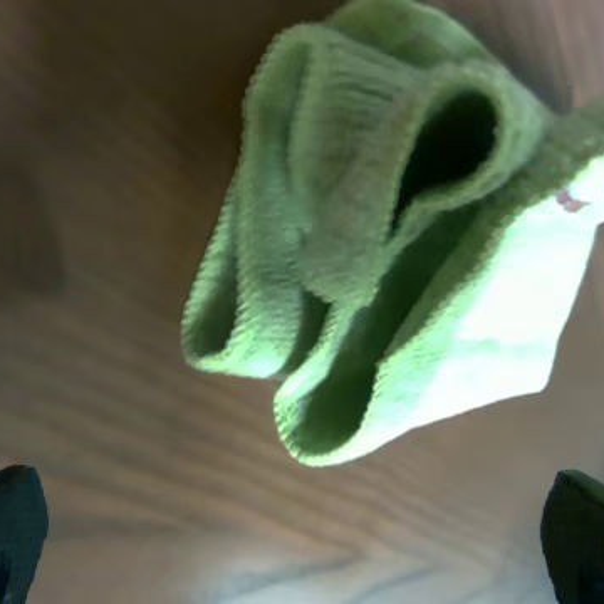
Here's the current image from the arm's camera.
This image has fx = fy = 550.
How do I get my jaws over to the cloth located at column 306, row 309? Need all three directions. (in millimetres) Use signs: + is left and down and forward.

(-5, -9, +53)

